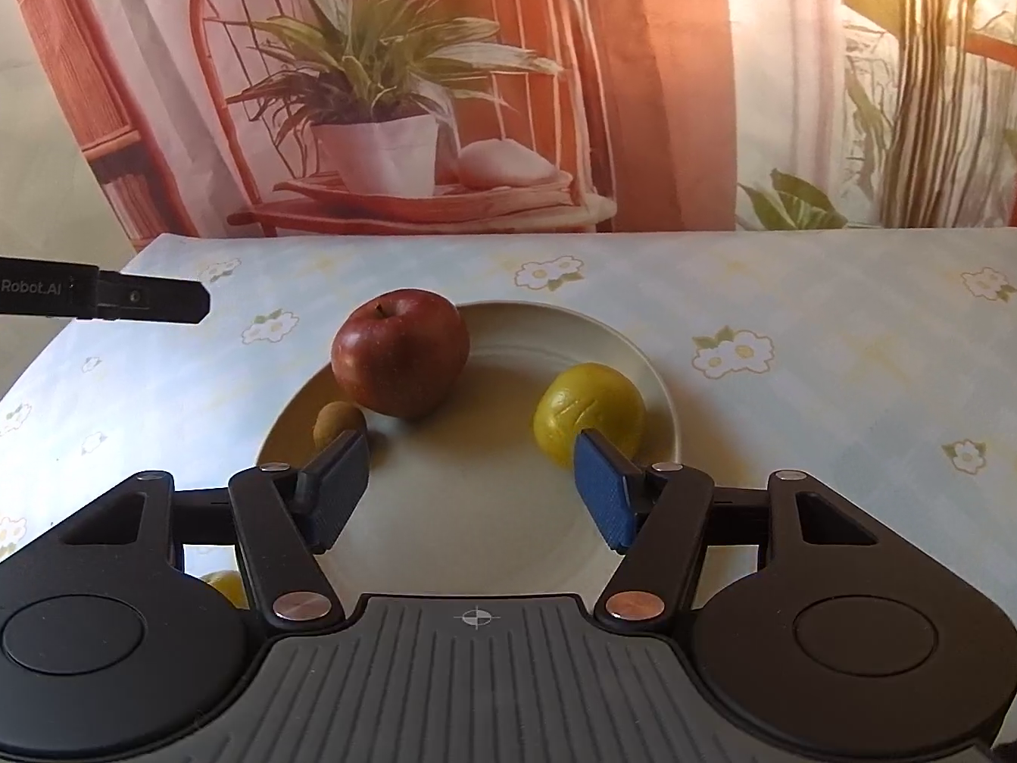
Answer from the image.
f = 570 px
What's the actual width across the red apple?
[A] 0.06 metres
[B] 0.03 metres

A

How far from the camera would you say the yellow fruit at 591,395 is?
[A] 0.22 metres
[B] 0.44 metres

A

Measure the straight-line distance from the cream plate at 464,508 to the yellow fruit at 591,395.
[A] 0.11 metres
[B] 0.05 metres
[C] 0.08 metres

C

What distance separates the red apple from the camera?
[A] 1.03 metres
[B] 0.13 metres
[C] 0.26 metres
[D] 0.52 metres

C

Depth to the cream plate, please.
[A] 0.24 metres
[B] 0.14 metres
[C] 0.42 metres

A

